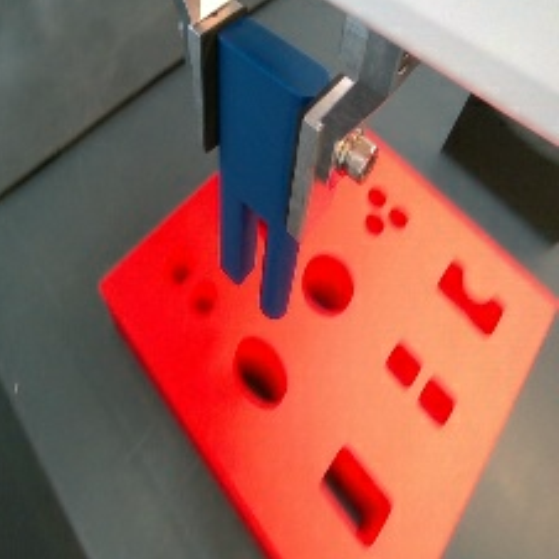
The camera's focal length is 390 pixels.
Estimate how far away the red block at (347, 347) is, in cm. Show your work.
Real size ≈ 23.5 cm
Edges: (213, 470), (476, 230)
Apparent size = √((476 − 213)² + (470 − 230)²) = 356 px
Depth = focal length × real size / apparent size = 390 × 23.5 / 356 = 25.7 cm
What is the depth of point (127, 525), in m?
0.251
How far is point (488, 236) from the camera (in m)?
0.357
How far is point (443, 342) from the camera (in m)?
0.258
